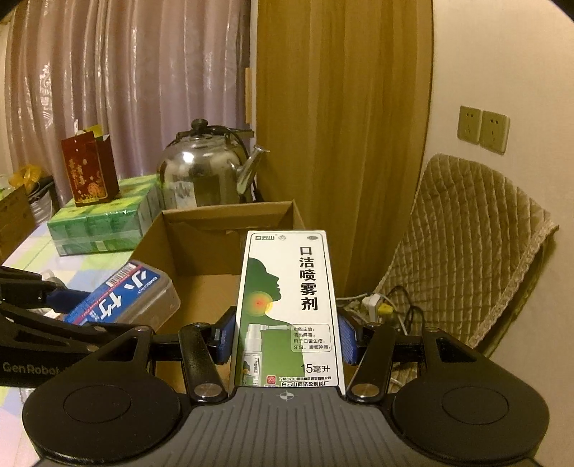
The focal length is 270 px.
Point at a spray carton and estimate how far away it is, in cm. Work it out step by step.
Location: (287, 308)
Edge pixels: (237, 311), (336, 310)
Size in the image = sqrt((336 - 237)^2 + (311 - 310)^2) = 99 px
Real size: about 4.7 cm
Distance from the camera = focal length * real size / size in the image = 270 * 4.7 / 99 = 12.8 cm
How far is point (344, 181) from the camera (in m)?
0.720
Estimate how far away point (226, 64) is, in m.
1.137
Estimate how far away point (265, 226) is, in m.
0.402
